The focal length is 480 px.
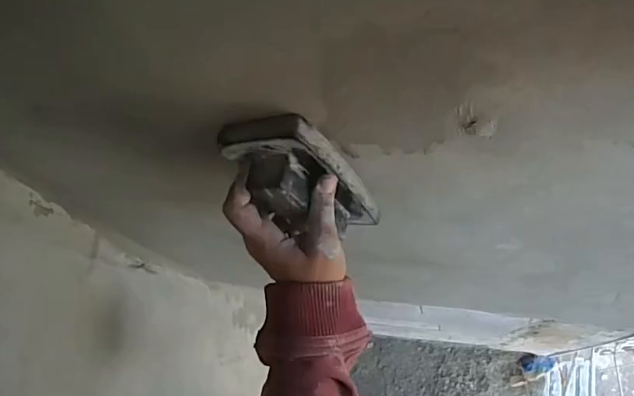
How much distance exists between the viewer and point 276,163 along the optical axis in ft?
1.176

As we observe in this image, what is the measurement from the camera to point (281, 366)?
0.369 metres

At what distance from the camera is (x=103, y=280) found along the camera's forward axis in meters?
0.766

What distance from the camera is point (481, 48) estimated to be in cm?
22.8

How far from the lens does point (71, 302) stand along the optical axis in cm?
69.3

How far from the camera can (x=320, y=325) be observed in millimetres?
372

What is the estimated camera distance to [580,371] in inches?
120.44

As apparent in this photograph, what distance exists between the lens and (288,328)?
0.372 m
